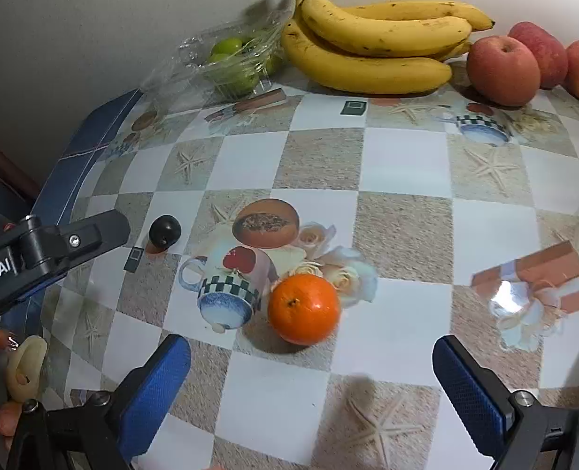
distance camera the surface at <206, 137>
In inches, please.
11.0 in.

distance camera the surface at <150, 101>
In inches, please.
15.5 in.

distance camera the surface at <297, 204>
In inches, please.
8.2 in.

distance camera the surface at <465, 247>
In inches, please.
6.2 in.

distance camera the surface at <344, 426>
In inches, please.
5.3 in.

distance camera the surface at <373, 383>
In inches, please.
5.6 in.

